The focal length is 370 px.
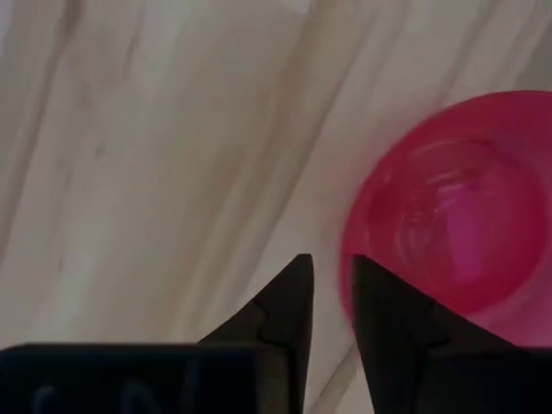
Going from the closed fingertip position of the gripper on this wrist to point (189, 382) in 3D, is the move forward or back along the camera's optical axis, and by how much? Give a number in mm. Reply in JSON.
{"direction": "back", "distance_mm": 73}

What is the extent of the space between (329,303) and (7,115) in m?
0.168

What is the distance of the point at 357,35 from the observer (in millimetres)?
152

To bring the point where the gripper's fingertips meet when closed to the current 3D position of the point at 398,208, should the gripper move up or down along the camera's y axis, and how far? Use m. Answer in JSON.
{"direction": "up", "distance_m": 0.019}

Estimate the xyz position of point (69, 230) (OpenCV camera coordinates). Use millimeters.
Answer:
(-96, 11, 181)

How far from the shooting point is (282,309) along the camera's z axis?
0.070 metres

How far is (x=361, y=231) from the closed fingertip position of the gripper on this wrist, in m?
0.065

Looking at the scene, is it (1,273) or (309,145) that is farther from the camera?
(1,273)

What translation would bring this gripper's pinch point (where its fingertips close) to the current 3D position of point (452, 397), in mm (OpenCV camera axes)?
(6, 6, -59)

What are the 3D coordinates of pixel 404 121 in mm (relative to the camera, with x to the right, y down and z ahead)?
(55, -37, 157)

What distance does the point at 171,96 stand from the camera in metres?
0.165

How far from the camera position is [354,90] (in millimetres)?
157

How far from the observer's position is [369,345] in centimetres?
8.4

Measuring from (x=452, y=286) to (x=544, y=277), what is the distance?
0.045 meters

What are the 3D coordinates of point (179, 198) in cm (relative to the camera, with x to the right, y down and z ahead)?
(-4.3, -0.4, 17.4)

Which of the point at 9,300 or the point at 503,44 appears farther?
the point at 9,300

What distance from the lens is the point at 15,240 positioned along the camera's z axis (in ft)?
0.607

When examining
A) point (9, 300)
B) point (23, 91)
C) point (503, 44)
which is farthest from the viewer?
point (9, 300)

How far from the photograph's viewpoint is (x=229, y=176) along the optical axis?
6.68 inches

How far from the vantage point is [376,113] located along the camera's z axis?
158 millimetres

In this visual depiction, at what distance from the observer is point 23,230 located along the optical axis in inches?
7.22

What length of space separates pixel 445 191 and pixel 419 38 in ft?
0.215

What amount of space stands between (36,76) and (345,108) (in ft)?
0.441

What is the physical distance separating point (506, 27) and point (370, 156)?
76 mm

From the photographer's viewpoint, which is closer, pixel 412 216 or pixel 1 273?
pixel 412 216

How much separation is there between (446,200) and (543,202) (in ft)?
0.146

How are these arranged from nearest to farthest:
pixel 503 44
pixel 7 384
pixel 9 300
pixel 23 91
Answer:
pixel 7 384, pixel 503 44, pixel 23 91, pixel 9 300
